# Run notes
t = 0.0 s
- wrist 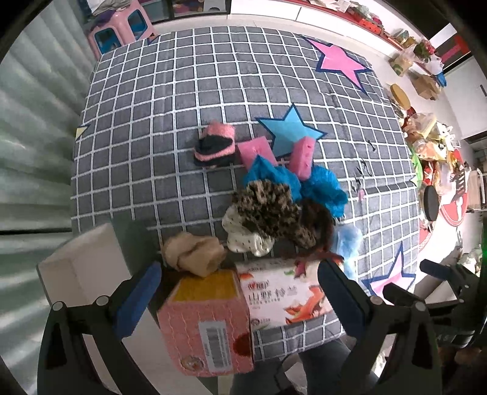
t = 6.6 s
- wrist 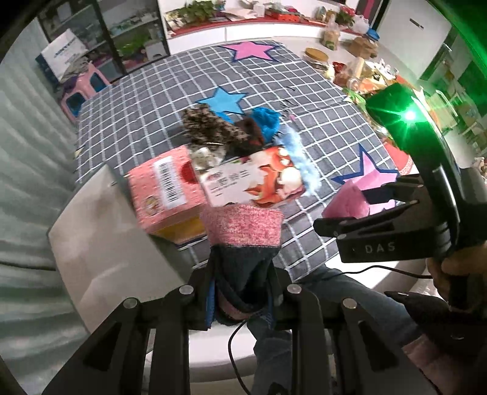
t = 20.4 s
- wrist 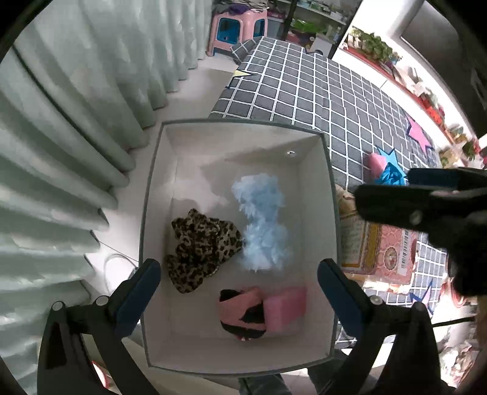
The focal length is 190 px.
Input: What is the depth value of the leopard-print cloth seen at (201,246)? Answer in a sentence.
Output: Measured from the camera, the leopard-print cloth seen at (201,246) is 22.0 cm away.
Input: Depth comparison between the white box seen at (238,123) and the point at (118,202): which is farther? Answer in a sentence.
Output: Of the pair the white box seen at (238,123) and the point at (118,202), the one farther out is the point at (118,202).
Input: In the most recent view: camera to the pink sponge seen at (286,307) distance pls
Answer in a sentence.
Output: From the lens, the pink sponge seen at (286,307) is about 20.0 cm away.
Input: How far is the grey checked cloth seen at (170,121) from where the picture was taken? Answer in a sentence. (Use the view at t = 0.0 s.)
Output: The depth of the grey checked cloth seen at (170,121) is 28.7 cm.
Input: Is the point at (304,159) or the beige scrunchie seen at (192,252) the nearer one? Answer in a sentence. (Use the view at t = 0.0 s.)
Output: For the point at (304,159) versus the beige scrunchie seen at (192,252), closer to the camera is the beige scrunchie seen at (192,252).
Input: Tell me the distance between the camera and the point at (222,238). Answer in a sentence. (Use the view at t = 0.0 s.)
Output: The camera is separated from the point at (222,238) by 28.2 cm.
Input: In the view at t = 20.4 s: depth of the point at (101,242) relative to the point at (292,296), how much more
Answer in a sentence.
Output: With the point at (292,296) set to zero depth, the point at (101,242) sits at 52.6 cm.
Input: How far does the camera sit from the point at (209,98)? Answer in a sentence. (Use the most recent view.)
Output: The camera is separated from the point at (209,98) by 100.0 cm.
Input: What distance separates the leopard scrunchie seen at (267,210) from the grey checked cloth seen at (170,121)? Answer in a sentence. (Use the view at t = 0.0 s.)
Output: Taking depth into account, the leopard scrunchie seen at (267,210) and the grey checked cloth seen at (170,121) are 22.9 cm apart.
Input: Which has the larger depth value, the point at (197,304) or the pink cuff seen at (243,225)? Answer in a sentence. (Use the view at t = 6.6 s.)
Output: Ranking the point at (197,304) and the pink cuff seen at (243,225) by depth, the farther comes out as the pink cuff seen at (243,225).
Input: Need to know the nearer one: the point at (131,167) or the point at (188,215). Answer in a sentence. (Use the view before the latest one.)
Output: Of the point at (188,215) and the point at (131,167), the one nearer the lens is the point at (188,215).
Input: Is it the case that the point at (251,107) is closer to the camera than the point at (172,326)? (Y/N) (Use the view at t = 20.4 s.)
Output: N
